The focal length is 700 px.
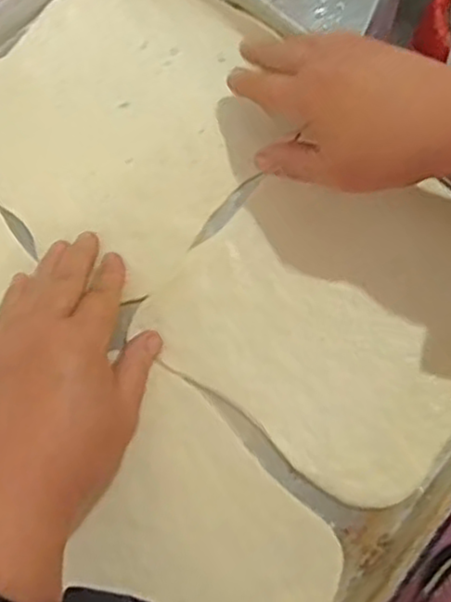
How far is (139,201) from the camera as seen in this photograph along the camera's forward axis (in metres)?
0.430

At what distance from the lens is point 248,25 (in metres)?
0.440

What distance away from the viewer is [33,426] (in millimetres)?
333

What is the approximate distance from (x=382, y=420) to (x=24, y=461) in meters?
0.186

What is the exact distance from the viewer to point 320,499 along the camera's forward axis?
39.4cm

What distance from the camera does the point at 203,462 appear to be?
1.318 feet

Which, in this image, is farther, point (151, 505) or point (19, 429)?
point (151, 505)

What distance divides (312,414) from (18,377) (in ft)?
0.513

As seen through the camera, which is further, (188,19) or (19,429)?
(188,19)

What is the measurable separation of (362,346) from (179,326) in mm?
104

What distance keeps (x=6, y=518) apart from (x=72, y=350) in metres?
0.079

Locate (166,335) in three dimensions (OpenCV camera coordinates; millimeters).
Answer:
(-33, 17, 412)

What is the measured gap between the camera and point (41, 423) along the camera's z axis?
0.334 meters

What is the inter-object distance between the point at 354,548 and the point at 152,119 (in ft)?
0.898

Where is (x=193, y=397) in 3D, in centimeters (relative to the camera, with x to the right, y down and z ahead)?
(-1.7, 5.1, 40.7)

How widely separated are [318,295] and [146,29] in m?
0.213

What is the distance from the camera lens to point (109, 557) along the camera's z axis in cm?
38.6

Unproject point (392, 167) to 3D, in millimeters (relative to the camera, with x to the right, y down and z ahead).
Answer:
(83, -67, 341)

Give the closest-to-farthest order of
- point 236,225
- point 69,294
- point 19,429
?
point 19,429, point 69,294, point 236,225

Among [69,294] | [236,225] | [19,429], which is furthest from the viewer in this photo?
[236,225]

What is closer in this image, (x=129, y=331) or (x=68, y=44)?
(x=129, y=331)

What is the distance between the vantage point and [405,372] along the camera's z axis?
0.400m

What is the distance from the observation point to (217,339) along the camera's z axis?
1.335ft
